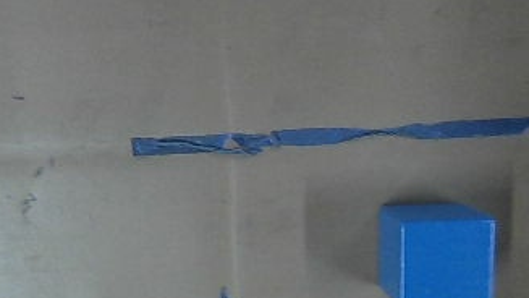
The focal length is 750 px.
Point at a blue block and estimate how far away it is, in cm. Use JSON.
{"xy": [437, 248], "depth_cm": 39.5}
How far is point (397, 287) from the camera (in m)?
0.409
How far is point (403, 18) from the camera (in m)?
0.419
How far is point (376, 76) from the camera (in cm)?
42.6
